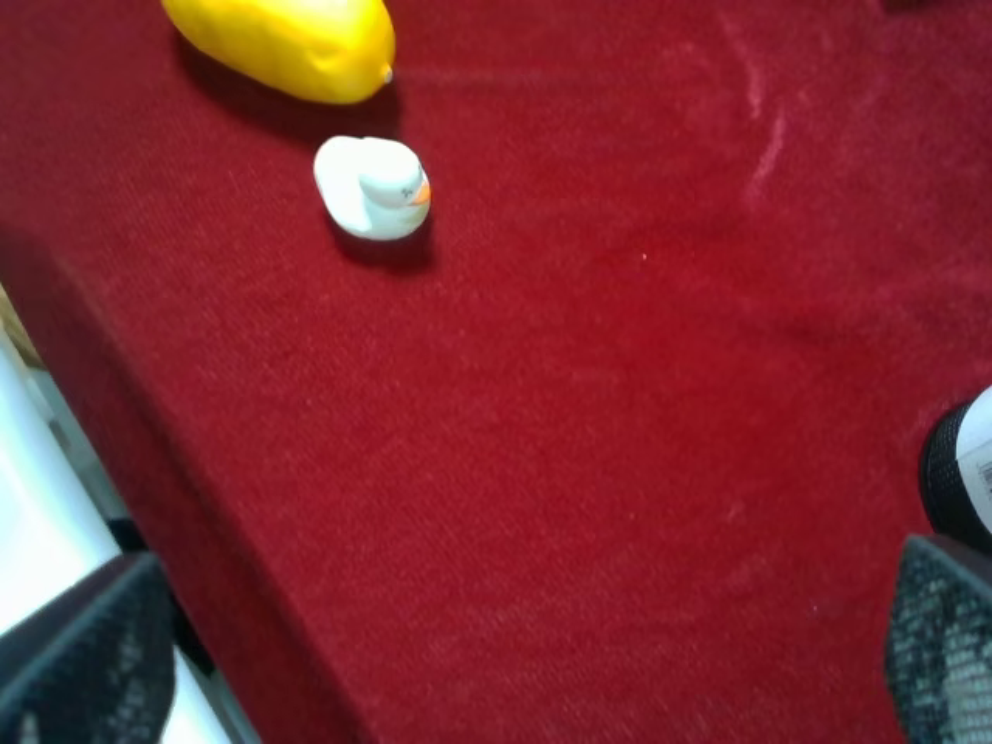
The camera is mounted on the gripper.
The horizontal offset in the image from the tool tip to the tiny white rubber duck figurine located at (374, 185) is 52 mm left.
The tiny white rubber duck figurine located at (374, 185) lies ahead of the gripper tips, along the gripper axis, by 280 mm.
